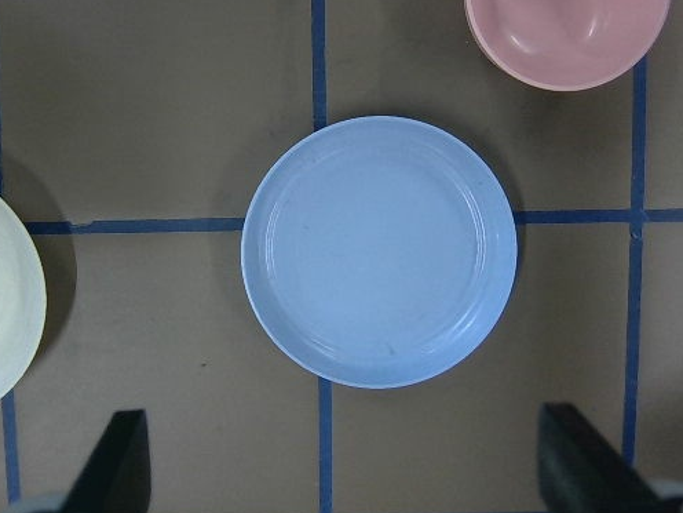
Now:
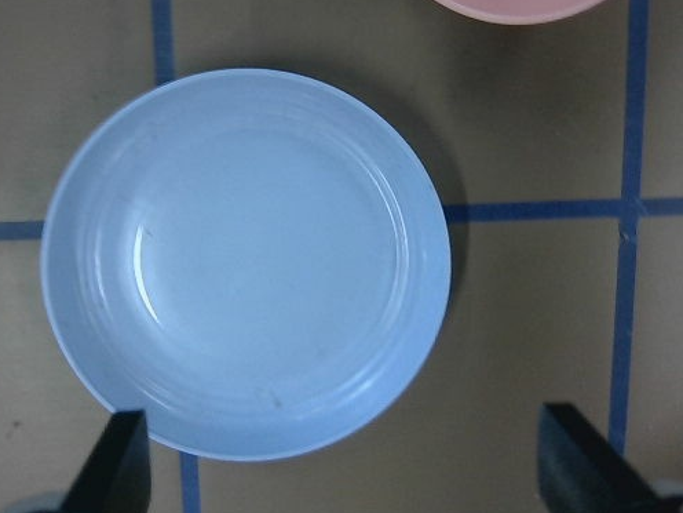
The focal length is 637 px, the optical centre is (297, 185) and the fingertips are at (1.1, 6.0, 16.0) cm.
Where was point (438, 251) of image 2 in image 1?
[507, 243]
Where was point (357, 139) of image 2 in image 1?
[452, 164]
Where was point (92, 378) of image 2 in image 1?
[270, 327]
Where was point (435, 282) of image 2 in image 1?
[505, 265]
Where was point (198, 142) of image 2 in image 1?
[344, 166]
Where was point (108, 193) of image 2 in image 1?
[282, 200]
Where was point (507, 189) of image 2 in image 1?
[552, 201]
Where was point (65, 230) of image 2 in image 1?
[255, 225]
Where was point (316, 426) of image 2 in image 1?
[419, 367]
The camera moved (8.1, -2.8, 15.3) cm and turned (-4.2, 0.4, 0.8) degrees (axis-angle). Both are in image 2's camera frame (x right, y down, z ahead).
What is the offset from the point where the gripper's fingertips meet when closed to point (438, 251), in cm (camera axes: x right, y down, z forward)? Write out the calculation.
In image 1: (507, 243)
Lens distortion: small
With the camera's turn undone = (507, 243) rotated by (4.2, -0.4, -0.8) degrees = (502, 193)
Shift in x = 502 - 438 = 64 px
Pixels from centre = 502 - 297 = 205 px
Depth = (focal length · move right - pixels from centre · move ahead) / shift = (637 · 8.1 - 205 · 15.3) / 64 = (5159.7 - 3136.5) / 64 = 2023.2 / 64 = 31.6 cm
Right of the camera = (x - centre x) · depth / focal length = (438 - 297) · 31.6 / 637 = 7.0 cm
Down from the camera = (y - centre y) · depth / focal length = (251 - 185) · 31.6 / 637 = 3.3 cm
Offset = (right, down, depth) - fingertips = (7.0, 3.3, 31.6) - (1.1, 6.0, 16.0) = (5.9, -2.7, 15.6) cm
Would the fingertips close on that exact spot? no
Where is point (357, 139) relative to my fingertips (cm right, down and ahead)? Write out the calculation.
In image 1: (452, 164)
Lens distortion: small
With the camera's turn undone = (452, 164) rotated by (4.2, -0.4, -0.8) degrees = (447, 115)
Shift in x = 447 - 357 = 90 px
Pixels from centre = 447 - 297 = 150 px
Depth = (focal length · move right - pixels from centre · move ahead) / shift = (637 · 8.1 - 150 · 15.3) / 90 = (5159.7 - 2295) / 90 = 2864.7 / 90 = 31.8 cm
Right of the camera = (x - centre x) · depth / focal length = (357 - 297) · 31.8 / 637 = 3.0 cm
Down from the camera = (y - centre y) · depth / focal length = (139 - 185) · 31.8 / 637 = -2.3 cm
Offset = (right, down, depth) - fingertips = (3.0, -2.3, 31.8) - (1.1, 6.0, 16.0) = (1.9, -8.3, 15.8) cm
Would the fingertips close on that exact spot? no
